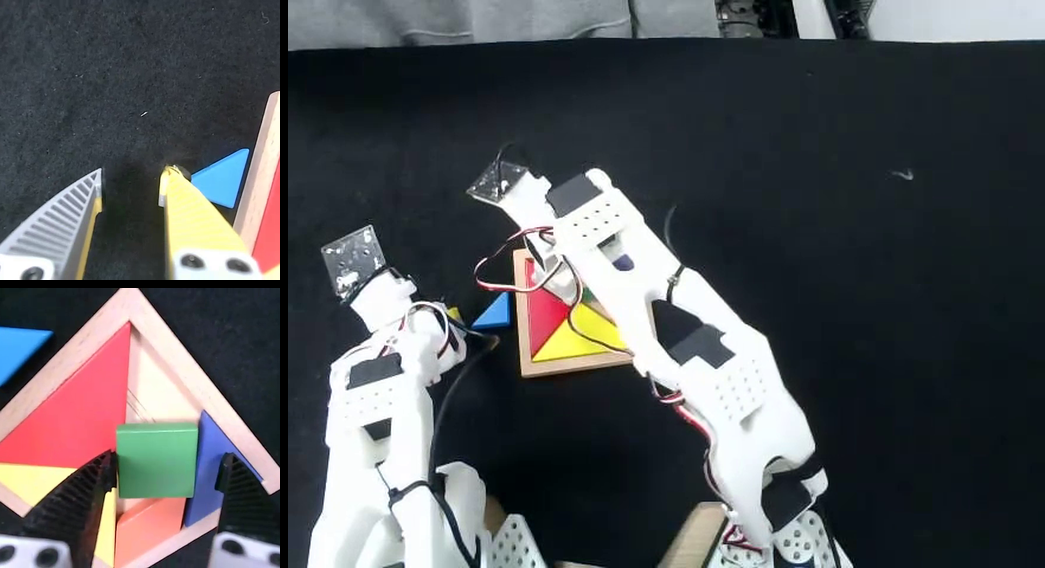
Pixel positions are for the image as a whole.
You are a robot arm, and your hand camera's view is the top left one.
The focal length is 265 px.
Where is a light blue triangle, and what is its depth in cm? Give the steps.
Location: (221, 174)
Opposite edges: (203, 168), (241, 179)
Apparent size = √((241 − 203)² + (179 − 168)²) = 40 px
Physical size ≈ 2.1 cm
Depth = focal length × physical size ÷ apparent size = 265 × 2.1 ÷ 40 = 13.9 cm
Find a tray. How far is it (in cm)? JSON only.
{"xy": [258, 170], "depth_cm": 14.5}
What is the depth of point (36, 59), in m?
0.143
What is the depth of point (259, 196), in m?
0.143
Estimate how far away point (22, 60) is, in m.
0.142
